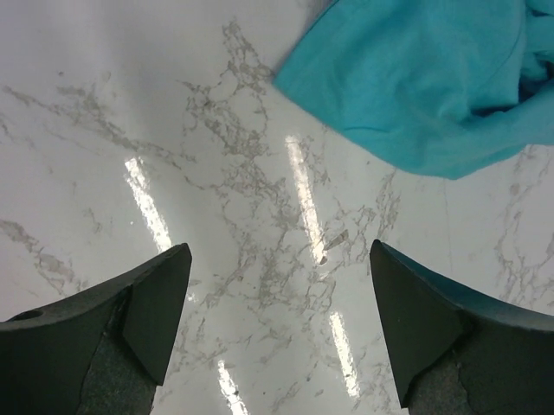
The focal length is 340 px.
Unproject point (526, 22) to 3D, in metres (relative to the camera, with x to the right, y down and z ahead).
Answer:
(0.178, -0.135, 0.245)

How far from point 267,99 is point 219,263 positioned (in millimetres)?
131

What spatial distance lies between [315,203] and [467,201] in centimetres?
15.7

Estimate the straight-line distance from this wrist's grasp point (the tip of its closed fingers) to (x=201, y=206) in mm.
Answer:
122

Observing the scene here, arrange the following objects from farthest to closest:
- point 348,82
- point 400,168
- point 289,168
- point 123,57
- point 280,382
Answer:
point 280,382 > point 400,168 > point 289,168 > point 348,82 > point 123,57

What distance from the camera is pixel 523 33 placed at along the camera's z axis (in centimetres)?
23.0

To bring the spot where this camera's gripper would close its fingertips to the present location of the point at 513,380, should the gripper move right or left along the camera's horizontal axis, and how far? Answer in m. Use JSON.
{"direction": "right", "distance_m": 0.042}

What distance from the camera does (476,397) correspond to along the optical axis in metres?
0.070

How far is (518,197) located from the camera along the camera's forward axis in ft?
1.112

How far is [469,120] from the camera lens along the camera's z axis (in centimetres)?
25.7

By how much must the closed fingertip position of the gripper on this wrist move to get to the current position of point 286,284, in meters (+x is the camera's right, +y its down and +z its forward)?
(0.005, 0.047, 0.146)

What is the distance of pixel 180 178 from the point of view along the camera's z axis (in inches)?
9.62

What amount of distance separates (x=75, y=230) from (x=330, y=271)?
0.203 metres

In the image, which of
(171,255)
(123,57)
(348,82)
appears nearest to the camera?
(171,255)

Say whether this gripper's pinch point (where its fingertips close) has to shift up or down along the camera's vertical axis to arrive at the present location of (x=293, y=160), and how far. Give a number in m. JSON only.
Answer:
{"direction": "up", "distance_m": 0.056}

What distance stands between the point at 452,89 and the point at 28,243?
31.8 centimetres

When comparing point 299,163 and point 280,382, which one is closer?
point 299,163

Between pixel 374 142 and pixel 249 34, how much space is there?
124mm

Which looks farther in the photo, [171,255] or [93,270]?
[93,270]

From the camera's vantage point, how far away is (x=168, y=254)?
0.125 metres

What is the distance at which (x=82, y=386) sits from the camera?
0.070 meters

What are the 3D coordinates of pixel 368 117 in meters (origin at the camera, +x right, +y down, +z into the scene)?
(0.066, -0.071, 0.261)

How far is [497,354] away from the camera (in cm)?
6.0

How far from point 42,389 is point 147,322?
0.135ft

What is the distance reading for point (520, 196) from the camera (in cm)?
34.0

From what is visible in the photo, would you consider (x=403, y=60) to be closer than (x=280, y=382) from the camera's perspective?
Yes

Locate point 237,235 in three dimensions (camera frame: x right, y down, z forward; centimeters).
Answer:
(-3.5, 2.1, 26.9)
